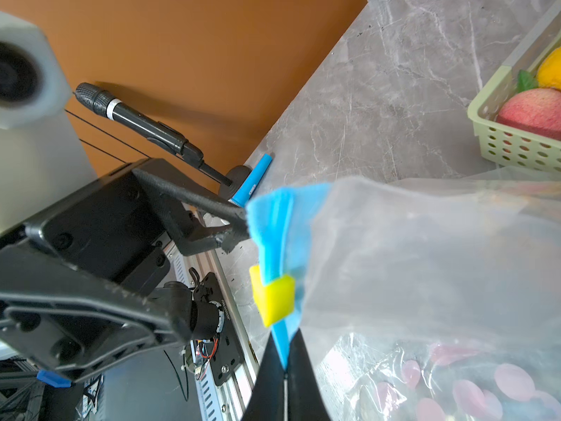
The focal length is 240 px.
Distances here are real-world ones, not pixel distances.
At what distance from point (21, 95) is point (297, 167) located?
16.81 inches

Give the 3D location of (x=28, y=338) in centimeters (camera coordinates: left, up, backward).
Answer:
(10.2, -4.9, -10.0)

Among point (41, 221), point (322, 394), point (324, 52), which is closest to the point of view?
point (41, 221)

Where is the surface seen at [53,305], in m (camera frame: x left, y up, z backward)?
(0.083, -0.032, -0.089)

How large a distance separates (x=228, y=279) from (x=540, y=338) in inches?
18.07

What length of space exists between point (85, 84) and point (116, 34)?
101mm

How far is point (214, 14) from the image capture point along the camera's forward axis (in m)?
0.474

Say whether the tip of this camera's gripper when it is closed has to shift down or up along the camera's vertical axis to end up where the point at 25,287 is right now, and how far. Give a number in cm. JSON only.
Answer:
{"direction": "up", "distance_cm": 2.3}

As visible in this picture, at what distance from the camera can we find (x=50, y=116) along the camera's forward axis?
0.112m

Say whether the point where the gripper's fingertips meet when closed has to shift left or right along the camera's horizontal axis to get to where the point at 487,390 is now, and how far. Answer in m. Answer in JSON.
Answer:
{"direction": "right", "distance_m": 0.197}

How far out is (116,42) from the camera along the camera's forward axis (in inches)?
16.99

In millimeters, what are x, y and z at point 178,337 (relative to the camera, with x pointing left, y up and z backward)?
(38, -44, -90)

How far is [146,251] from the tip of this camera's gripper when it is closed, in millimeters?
113

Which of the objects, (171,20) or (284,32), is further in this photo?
(284,32)

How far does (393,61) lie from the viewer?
17.37 inches

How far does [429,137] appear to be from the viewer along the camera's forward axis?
349 millimetres

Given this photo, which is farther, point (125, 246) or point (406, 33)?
point (406, 33)

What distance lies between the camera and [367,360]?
0.297 metres

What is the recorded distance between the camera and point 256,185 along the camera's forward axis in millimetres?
546

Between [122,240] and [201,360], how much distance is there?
407 mm

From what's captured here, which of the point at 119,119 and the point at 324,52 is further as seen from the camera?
the point at 324,52

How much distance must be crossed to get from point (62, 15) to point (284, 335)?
577 mm

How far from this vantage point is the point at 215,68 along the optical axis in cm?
52.5

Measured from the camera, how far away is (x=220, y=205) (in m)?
0.130

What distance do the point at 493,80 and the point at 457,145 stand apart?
9.2 cm

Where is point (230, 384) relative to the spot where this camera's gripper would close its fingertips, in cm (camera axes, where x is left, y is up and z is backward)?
(8.7, -22.7, -31.3)

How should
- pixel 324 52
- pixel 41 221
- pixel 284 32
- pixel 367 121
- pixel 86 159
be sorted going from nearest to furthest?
pixel 41 221 < pixel 86 159 < pixel 367 121 < pixel 284 32 < pixel 324 52
